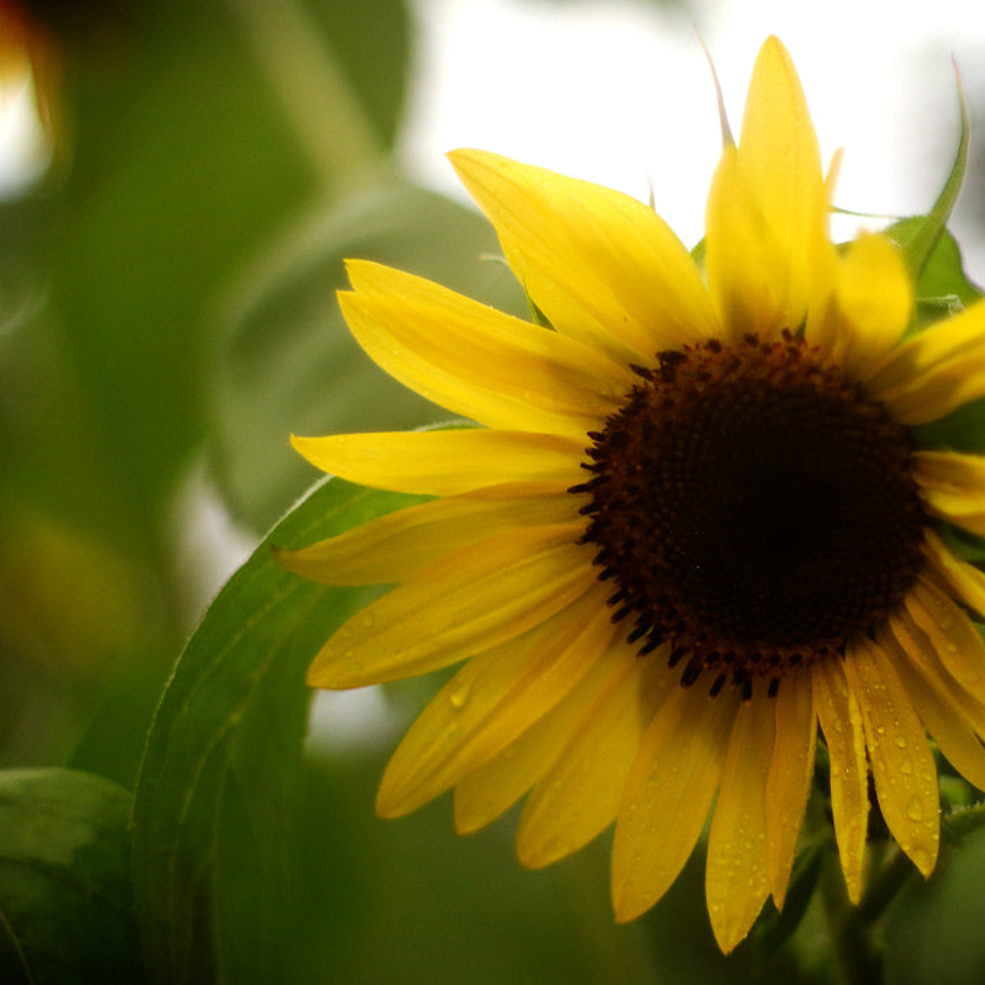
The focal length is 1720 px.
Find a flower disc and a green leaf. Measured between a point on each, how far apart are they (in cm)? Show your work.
Flower disc: at (753, 509), depth ~ 29.2 cm
Green leaf: at (237, 786), depth ~ 29.4 cm
Difference across the image ~ 9.9 cm
Depth difference = 29.4 - 29.2 = 0.2 cm
Straight-line distance = sqrt(difference across the image**2 + depth difference**2) = sqrt(9.9**2 + 0.2**2) = 9.9 cm
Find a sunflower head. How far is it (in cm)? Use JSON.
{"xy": [694, 525], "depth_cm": 29.8}
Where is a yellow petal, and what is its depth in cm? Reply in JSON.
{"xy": [424, 537], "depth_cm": 27.7}
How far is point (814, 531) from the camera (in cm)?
28.7
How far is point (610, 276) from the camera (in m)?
0.267
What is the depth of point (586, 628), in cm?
30.0
